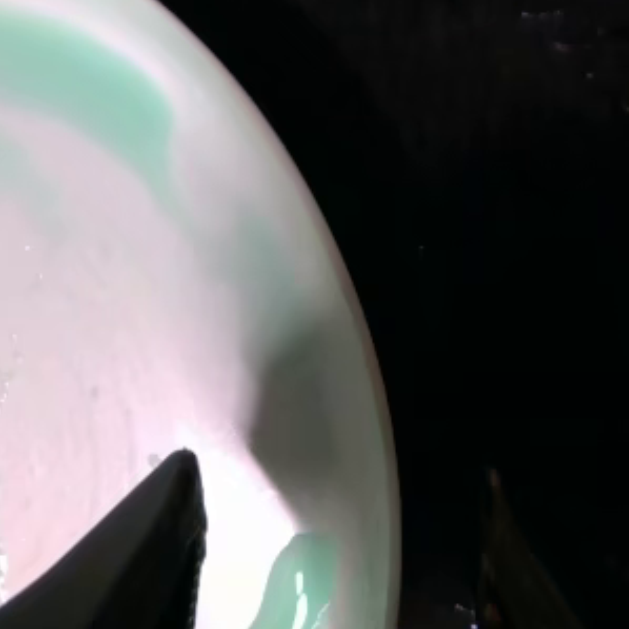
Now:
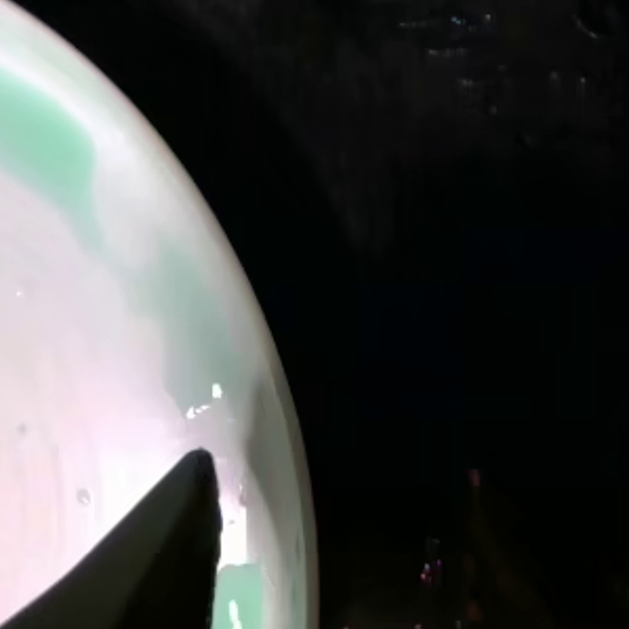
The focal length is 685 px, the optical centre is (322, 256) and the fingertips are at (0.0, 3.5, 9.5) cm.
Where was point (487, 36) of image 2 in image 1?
out of view
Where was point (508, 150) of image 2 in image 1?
[603, 117]
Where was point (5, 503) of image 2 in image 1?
[77, 464]
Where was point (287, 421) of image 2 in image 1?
[372, 386]
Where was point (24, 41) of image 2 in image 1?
out of view
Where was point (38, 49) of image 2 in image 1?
[121, 7]
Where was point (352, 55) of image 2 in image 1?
[440, 17]
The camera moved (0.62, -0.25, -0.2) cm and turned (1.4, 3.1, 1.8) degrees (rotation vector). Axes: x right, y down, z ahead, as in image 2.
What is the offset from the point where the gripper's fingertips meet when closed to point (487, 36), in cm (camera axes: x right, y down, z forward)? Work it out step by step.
Same point in image 1: out of view, so can't triangulate
Depth by eye: about 9.9 cm
Right of the camera = (x - centre x) * depth / focal length = (487 - 322) * 9.9 / 685 = 2.4 cm
Down from the camera = (y - centre y) * depth / focal length = (36 - 256) * 9.9 / 685 = -3.2 cm
From the fingertips = (right, down, depth) - fingertips = (2.4, -3.2, 9.9) - (0.0, 3.5, 9.5) = (2.4, -6.7, 0.4) cm
Would closing now pinch that exact spot? no
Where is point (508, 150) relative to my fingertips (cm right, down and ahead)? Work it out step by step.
Same point in image 1: (603, 117)
Lens distortion: small
Corrected for the turn = (603, 117) rotated by (-1.4, -3.1, -1.8) degrees = (555, 129)
Parallax in x = 555 - 508 = 47 px
Pixels from centre = 555 - 322 = 233 px
Depth = (focal length * move right - pixels from centre * move ahead) / parallax = (685 * 0.62 - 233 * (-0.2)) / 47 = (424.7 - (-46.6)) / 47 = 471.3 / 47 = 10.0 cm
Right of the camera = (x - centre x) * depth / focal length = (508 - 322) * 10.0 / 685 = 2.7 cm
Down from the camera = (y - centre y) * depth / focal length = (150 - 256) * 10.0 / 685 = -1.5 cm
From the fingertips = (right, down, depth) - fingertips = (2.7, -1.5, 10.0) - (0.0, 3.5, 9.5) = (2.7, -5.0, 0.5) cm
Would closing now pinch that exact spot? no
